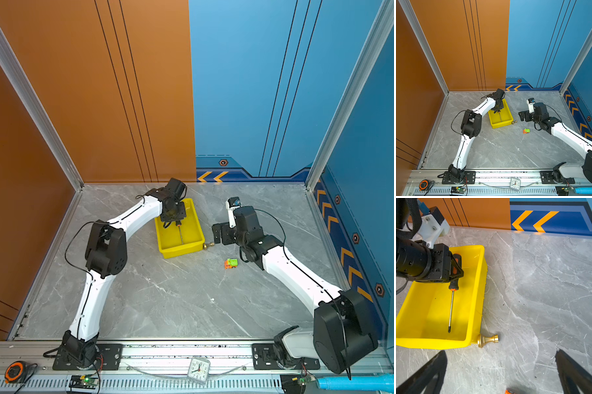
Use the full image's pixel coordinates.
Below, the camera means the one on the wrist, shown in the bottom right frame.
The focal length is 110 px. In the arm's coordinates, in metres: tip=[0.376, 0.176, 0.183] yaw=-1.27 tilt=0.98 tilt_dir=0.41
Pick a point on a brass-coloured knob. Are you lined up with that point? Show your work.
Brass-coloured knob: pixel (488, 340)
Where the gripper would land if lowered vertically: (512, 356)
Gap right in the image ~ -0.052 m
Gap up in the image ~ 0.031 m
Image right, in the arm's axes = (cos(yaw), sin(yaw)) = (cos(-1.27), sin(-1.27)) = (0.296, -0.955)
Image up, in the arm's axes = (-sin(yaw), cos(yaw)) = (0.955, 0.296)
Move = gap right * image right + gap up * image up = -0.052 * (0.296, -0.955) + 0.031 * (0.955, 0.296) = (0.014, 0.059) m
New position = tip + move = (0.376, 0.176) + (0.014, 0.059) = (0.390, 0.235) m
Length of the move = sqrt(0.014**2 + 0.059**2) = 0.061 m
Lined up (within 0.02 m)? 0.061 >= 0.02, so no
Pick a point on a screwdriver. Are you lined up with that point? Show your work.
Screwdriver: pixel (451, 306)
Where the gripper would land if lowered vertically: (512, 356)
Gap right in the image ~ -0.152 m
Gap up in the image ~ 0.108 m
Image right, in the arm's axes = (cos(yaw), sin(yaw)) = (cos(-1.27), sin(-1.27)) = (0.296, -0.955)
Image up, in the arm's axes = (-sin(yaw), cos(yaw)) = (0.955, 0.296)
Move = gap right * image right + gap up * image up = -0.152 * (0.296, -0.955) + 0.108 * (0.955, 0.296) = (0.058, 0.177) m
New position = tip + move = (0.376, 0.176) + (0.058, 0.177) = (0.434, 0.353) m
Length of the move = sqrt(0.058**2 + 0.177**2) = 0.186 m
Lined up (within 0.02 m)? 0.186 >= 0.02, so no
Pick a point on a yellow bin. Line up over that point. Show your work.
Yellow bin: pixel (433, 342)
Where the gripper would land if lowered vertically: (512, 356)
Gap right in the image ~ -0.143 m
Gap up in the image ~ 0.022 m
Image right, in the arm's axes = (cos(yaw), sin(yaw)) = (cos(-1.27), sin(-1.27)) = (0.296, -0.955)
Image up, in the arm's axes = (-sin(yaw), cos(yaw)) = (0.955, 0.296)
Move = gap right * image right + gap up * image up = -0.143 * (0.296, -0.955) + 0.022 * (0.955, 0.296) = (-0.021, 0.143) m
New position = tip + move = (0.376, 0.176) + (-0.021, 0.143) = (0.355, 0.319) m
Length of the move = sqrt((-0.021)**2 + 0.143**2) = 0.145 m
Lined up before the move (within 0.02 m)? 0.145 >= 0.02, so no
